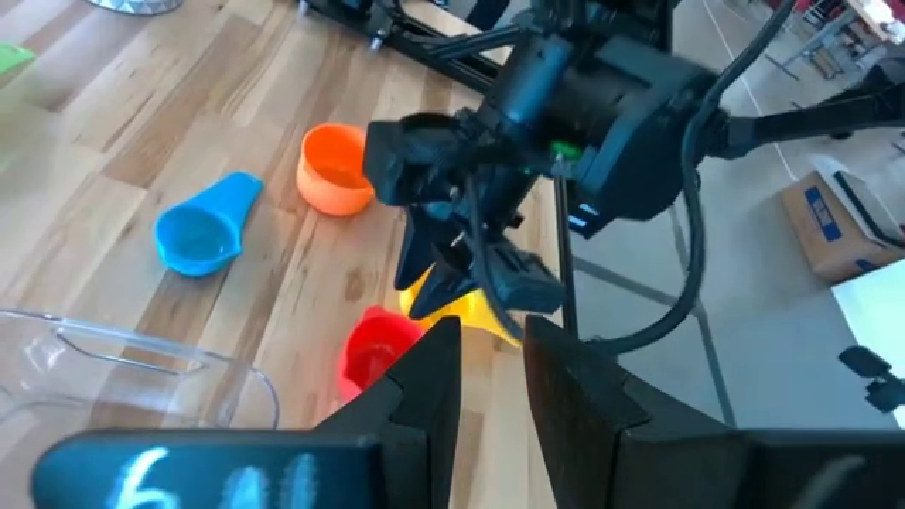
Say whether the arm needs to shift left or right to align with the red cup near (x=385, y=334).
left

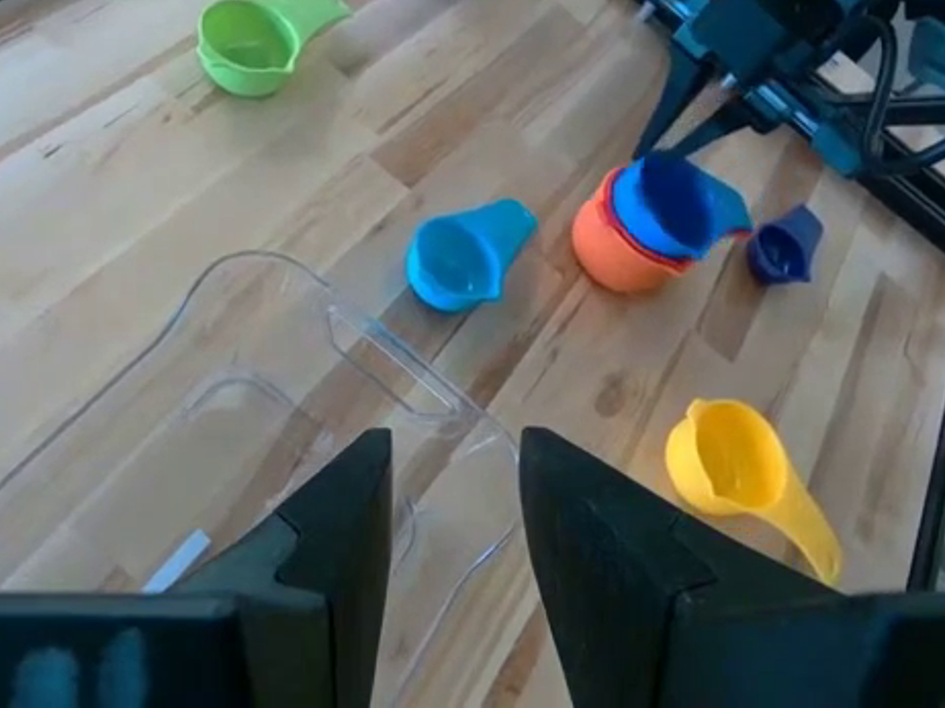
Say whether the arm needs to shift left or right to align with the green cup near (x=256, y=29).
left

